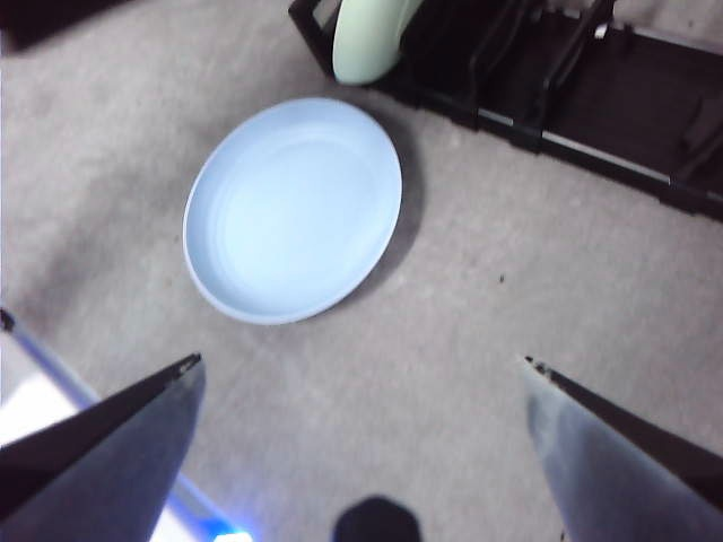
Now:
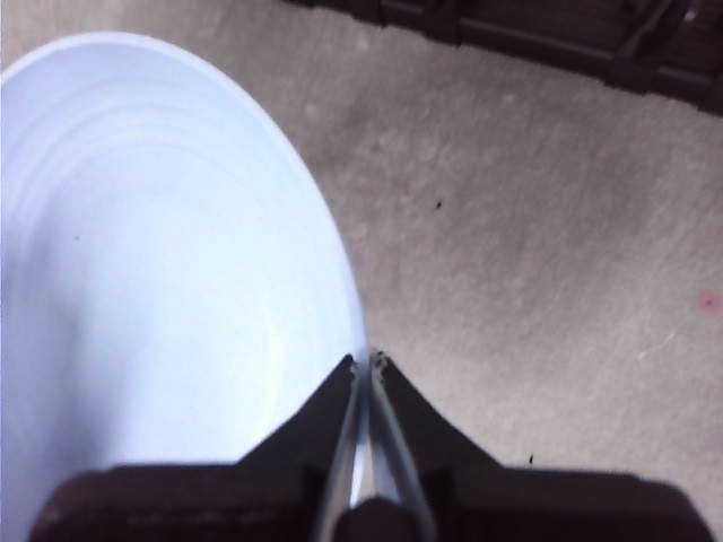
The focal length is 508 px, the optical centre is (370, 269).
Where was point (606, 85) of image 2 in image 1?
[660, 202]
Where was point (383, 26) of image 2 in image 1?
[475, 131]
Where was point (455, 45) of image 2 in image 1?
[535, 153]
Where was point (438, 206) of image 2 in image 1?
[501, 280]
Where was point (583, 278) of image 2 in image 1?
[629, 363]
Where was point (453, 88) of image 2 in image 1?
[527, 187]
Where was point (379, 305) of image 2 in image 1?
[433, 359]
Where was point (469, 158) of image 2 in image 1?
[534, 244]
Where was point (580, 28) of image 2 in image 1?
[642, 156]
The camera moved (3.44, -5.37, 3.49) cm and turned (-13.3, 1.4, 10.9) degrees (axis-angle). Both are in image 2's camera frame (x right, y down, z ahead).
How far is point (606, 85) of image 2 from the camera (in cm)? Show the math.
Match in image 1: (660, 202)
Lens distortion: small
Without the rotation = (660, 202) rotated by (13.3, -1.4, -10.9) degrees = (634, 21)
Parallax in y = 21 - 85 = -64 px
Pixels from centre = 21 - 269 = -248 px
Depth = (focal length * move down - pixels from centre * move ahead) / parallax = (508 * (-5.37) - (-248) * 3.49) / (-64) = (-2727.96 - (-865.52)) / (-64) = -1862.44 / (-64) = 29.1 cm
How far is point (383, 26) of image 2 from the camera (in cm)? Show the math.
Match in image 1: (475, 131)
Lens distortion: small
Without the rotation = (475, 131) rotated by (13.3, -1.4, -10.9) degrees = (430, -24)
Parallax in y = -24 - 26 = -50 px
Pixels from centre = -24 - 269 = -293 px
Depth = (focal length * move down - pixels from centre * move ahead) / parallax = (508 * (-5.37) - (-293) * 3.49) / (-50) = (-2727.96 - (-1022.57)) / (-50) = -1705.39 / (-50) = 34.1 cm
